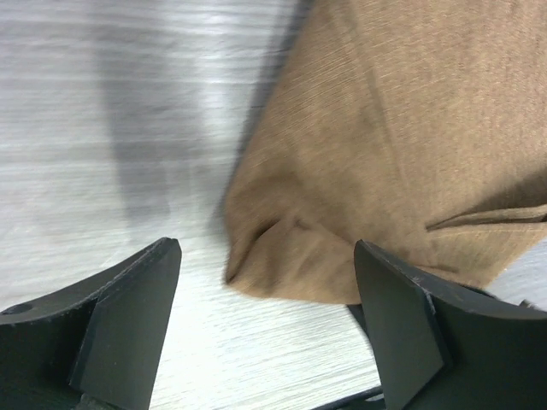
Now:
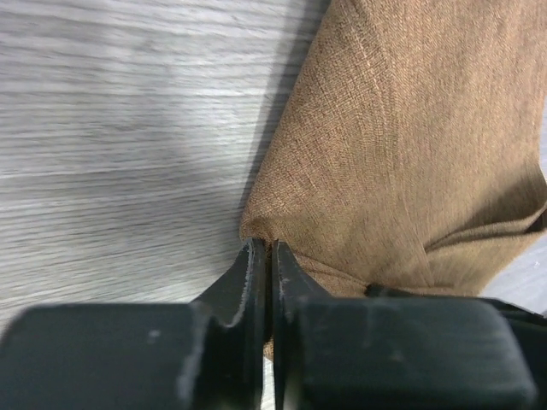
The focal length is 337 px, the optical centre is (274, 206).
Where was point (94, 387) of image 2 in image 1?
on the gripper
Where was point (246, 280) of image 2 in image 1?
on the gripper
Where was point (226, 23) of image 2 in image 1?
[236, 25]
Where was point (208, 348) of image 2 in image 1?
on the gripper
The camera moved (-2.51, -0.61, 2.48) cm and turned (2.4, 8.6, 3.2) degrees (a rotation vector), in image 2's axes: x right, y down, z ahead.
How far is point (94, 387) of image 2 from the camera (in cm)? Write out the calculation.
In image 1: it moves with the camera, so can't triangulate
Depth by eye ≈ 2.9 cm
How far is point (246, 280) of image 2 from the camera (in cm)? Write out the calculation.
In image 1: it moves with the camera, so can't triangulate
Depth by eye ≈ 9.5 cm
